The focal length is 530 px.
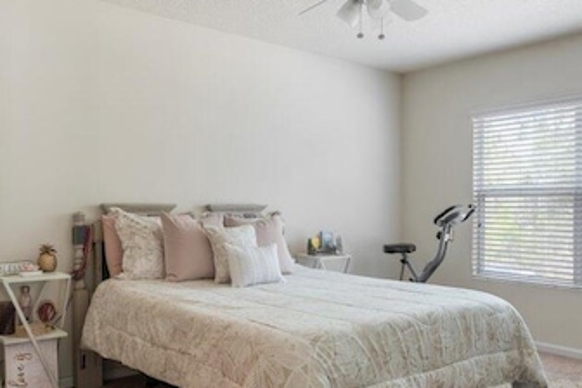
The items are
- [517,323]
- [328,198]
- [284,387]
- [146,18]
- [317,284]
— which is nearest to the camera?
[284,387]

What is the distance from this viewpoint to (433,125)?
5.31m

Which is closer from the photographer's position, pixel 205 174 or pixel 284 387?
pixel 284 387

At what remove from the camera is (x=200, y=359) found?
93.9 inches

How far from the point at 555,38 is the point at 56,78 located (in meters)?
3.81

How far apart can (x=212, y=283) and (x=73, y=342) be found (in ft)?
3.34

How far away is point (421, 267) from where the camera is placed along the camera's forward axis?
17.6 ft

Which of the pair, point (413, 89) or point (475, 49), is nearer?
point (475, 49)

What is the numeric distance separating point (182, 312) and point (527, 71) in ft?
11.7

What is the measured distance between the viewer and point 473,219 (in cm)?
489

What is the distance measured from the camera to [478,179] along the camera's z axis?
488cm

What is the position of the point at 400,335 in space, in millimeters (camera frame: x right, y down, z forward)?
(481, 612, 2251)

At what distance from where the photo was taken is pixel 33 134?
3.55m

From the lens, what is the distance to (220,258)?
3.44 m

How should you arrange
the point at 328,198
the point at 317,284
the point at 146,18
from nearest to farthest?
the point at 317,284, the point at 146,18, the point at 328,198

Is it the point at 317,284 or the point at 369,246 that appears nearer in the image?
the point at 317,284

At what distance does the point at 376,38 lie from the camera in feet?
14.5

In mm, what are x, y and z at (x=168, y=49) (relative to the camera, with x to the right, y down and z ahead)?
(-903, -1084, 4101)

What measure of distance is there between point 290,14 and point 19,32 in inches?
69.9

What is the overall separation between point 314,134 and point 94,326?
8.32 ft

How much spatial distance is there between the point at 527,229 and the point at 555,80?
4.19 ft

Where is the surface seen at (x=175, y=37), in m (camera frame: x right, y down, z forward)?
(-0.86, -1.19, 4.14)

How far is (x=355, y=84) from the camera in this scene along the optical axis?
5293 mm
